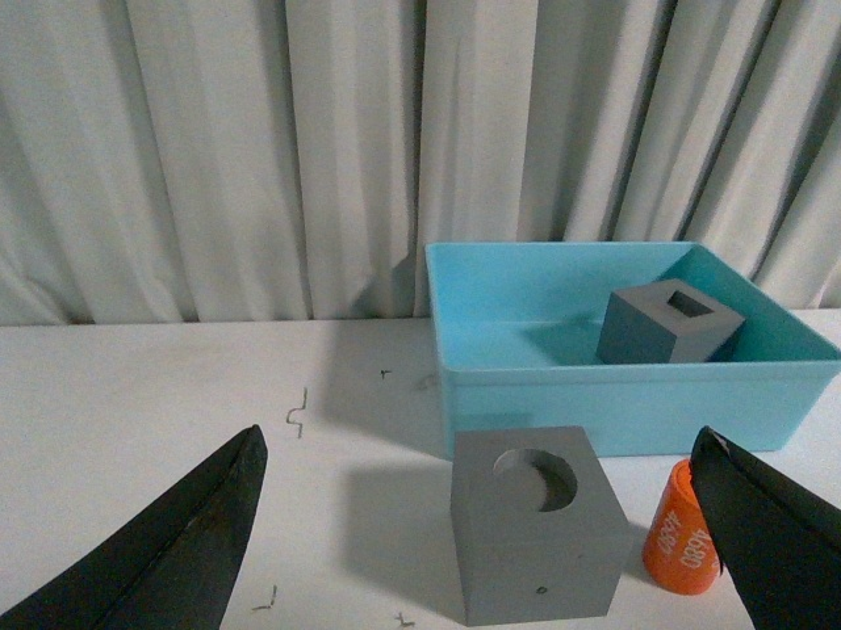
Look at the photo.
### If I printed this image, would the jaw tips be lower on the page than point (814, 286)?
Yes

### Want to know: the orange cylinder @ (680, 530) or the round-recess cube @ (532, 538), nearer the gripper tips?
The round-recess cube

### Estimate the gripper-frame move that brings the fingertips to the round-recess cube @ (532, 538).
52 mm right, 171 mm down, 107 mm forward

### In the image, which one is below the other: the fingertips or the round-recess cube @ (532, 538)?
The round-recess cube @ (532, 538)

